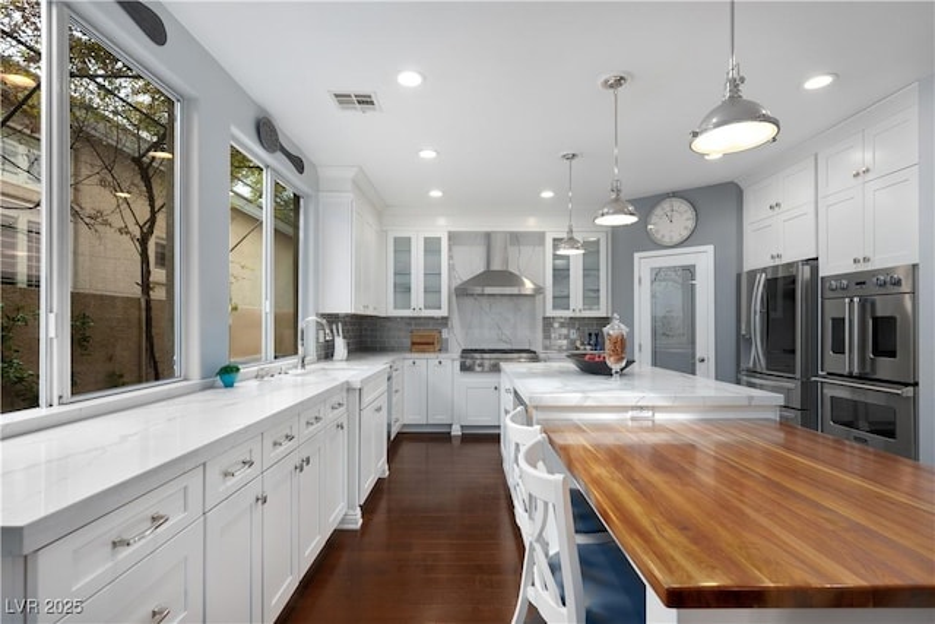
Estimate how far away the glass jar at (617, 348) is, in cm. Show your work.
Edge pixels: (615, 313), (615, 376)
Physical span ≈ 37.7 cm
Span in pixels = 376 - 313 = 63 px
Focal length ≈ 440 px
Distance from the camera = focal length × physical span / span in pixels = 440 × 37.7 / 63 = 263.3 cm
